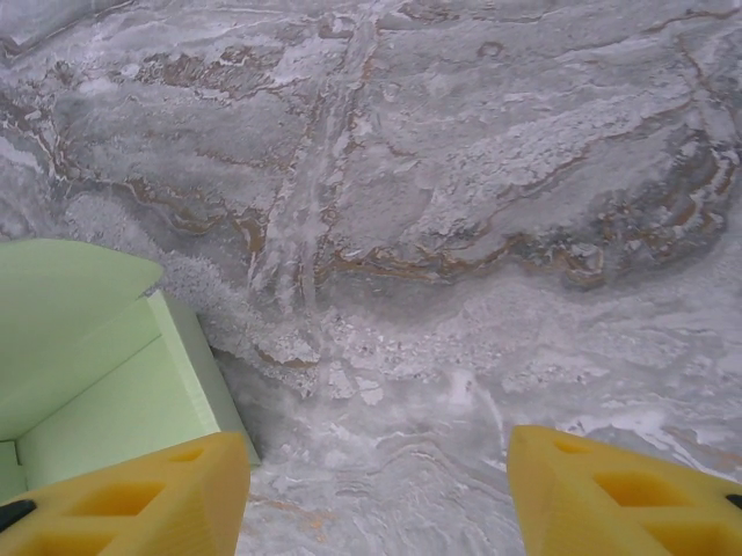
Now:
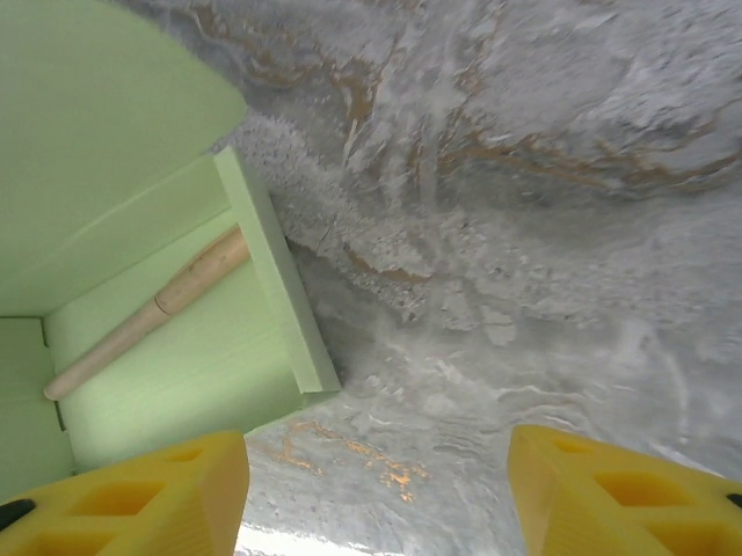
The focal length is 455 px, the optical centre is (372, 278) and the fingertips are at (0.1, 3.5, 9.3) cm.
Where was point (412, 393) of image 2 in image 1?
[315, 453]
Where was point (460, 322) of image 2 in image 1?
[343, 392]
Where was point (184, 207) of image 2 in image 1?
[129, 335]
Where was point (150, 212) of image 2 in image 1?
[100, 344]
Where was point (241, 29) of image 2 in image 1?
[166, 194]
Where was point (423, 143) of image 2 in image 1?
[303, 263]
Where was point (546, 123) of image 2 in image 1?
[384, 239]
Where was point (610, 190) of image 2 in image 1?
[431, 280]
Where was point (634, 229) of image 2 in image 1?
[450, 306]
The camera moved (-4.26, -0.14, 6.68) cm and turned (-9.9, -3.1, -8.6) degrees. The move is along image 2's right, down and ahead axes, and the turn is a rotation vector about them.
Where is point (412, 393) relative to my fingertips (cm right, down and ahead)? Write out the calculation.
In image 1: (315, 453)
Lens distortion: small
Corrected for the turn = (315, 453) rotated by (9.9, 3.1, 8.6) degrees = (324, 359)
Shift in x = 324 − 412 = -88 px
Pixels from centre = 324 − 372 = -48 px
Depth = (focal length × move right − pixels from centre × move ahead) / shift = (455 × (-4.26) − (-48) × 6.68) / (-88) = (-1938.3 − (-320.64)) / (-88) = -1617.66 / (-88) = 18.4 cm
Right of the camera = (x − centre x) × depth / focal length = (412 − 372) × 18.4 / 455 = 1.6 cm
Down from the camera = (y − centre y) × depth / focal length = (393 − 278) × 18.4 / 455 = 4.7 cm
Offset = (right, down, depth) − fingertips = (1.6, 4.7, 18.4) − (0.1, 3.5, 9.3) = (1.5, 1.2, 9.1) cm
Between the fingers? no
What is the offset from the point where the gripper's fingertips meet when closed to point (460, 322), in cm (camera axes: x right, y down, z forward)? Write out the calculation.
In image 1: (343, 392)
Lens distortion: small
Corrected for the turn = (343, 392) rotated by (9.9, 3.1, 8.6) degrees = (358, 308)
Shift in x = 358 − 460 = -102 px
Pixels from centre = 358 − 372 = -14 px
Depth = (focal length × move right − pixels from centre × move ahead) / shift = (455 × (-4.26) − (-14) × 6.68) / (-102) = (-1938.3 − (-93.52)) / (-102) = -1844.78 / (-102) = 18.1 cm
Right of the camera = (x − centre x) × depth / focal length = (460 − 372) × 18.1 / 455 = 3.5 cm
Down from the camera = (y − centre y) × depth / focal length = (322 − 278) × 18.1 / 455 = 1.8 cm
Offset = (right, down, depth) − fingertips = (3.5, 1.8, 18.1) − (0.1, 3.5, 9.3) = (3.4, -1.7, 8.8) cm
Between the fingers? no
